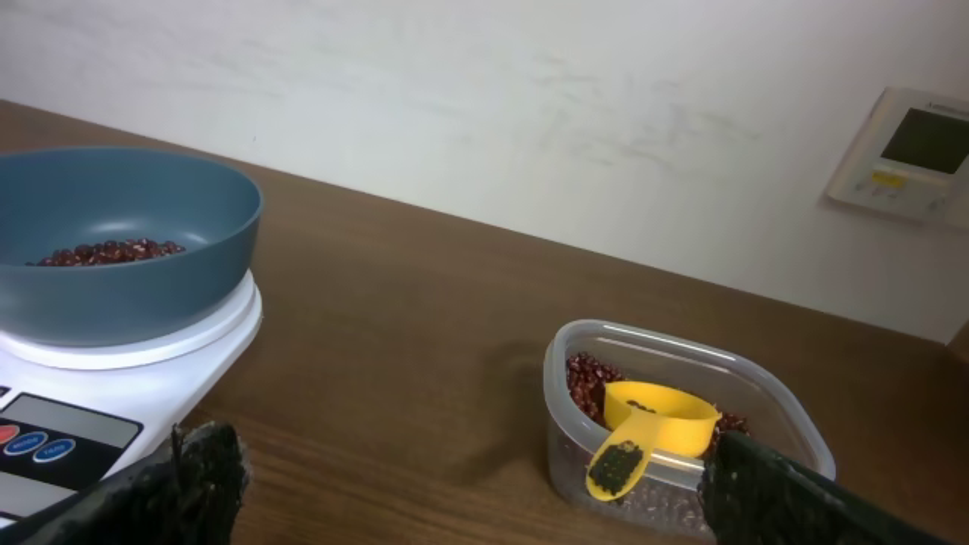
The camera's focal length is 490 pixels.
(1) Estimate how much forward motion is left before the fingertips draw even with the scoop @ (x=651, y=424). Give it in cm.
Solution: The scoop @ (x=651, y=424) is 13.0 cm ahead.
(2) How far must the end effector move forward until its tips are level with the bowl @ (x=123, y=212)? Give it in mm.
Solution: Approximately 266 mm.
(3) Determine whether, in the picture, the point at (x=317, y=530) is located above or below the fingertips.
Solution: In the picture, the point at (x=317, y=530) is below the fingertips.
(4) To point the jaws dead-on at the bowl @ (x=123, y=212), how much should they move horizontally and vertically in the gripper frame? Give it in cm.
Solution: Aligning the claw with the bowl @ (x=123, y=212) in the gripper's frame takes 26.1 cm to the left and 3.7 cm down.
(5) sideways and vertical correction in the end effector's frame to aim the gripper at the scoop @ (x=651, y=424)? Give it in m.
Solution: Go 0.089 m to the right and 0.109 m down.
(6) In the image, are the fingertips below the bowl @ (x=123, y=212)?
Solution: Yes.
